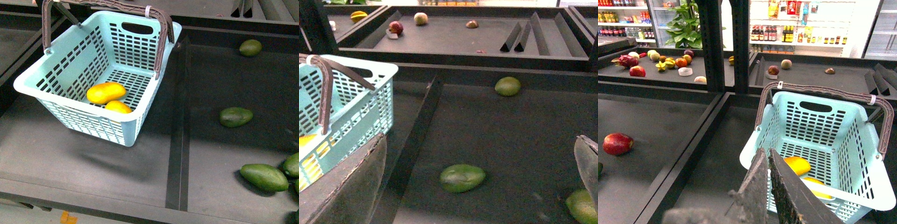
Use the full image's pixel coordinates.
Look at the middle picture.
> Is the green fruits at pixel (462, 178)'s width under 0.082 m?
yes
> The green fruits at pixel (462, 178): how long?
about 9.6 cm
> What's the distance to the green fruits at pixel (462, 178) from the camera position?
about 49.8 cm
